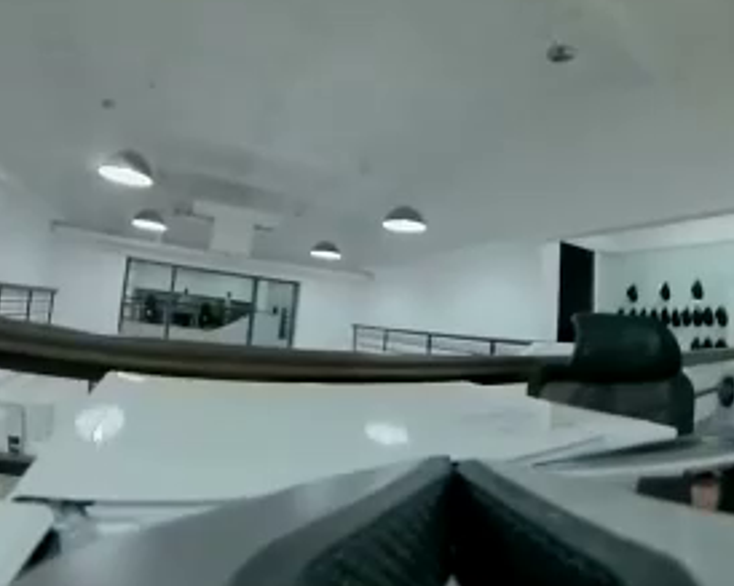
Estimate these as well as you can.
Please tell me the depth of point (x=226, y=108) as seen from the camera. I need it in cm. Don't use digits.
Four hundred forty-four centimetres.
Of point (x=692, y=153) and point (x=164, y=474), which lies nearer to the camera?
Point (x=164, y=474).
Camera-to-point (x=194, y=49) range, in cm? Don't use digits.
Three hundred forty-six centimetres.
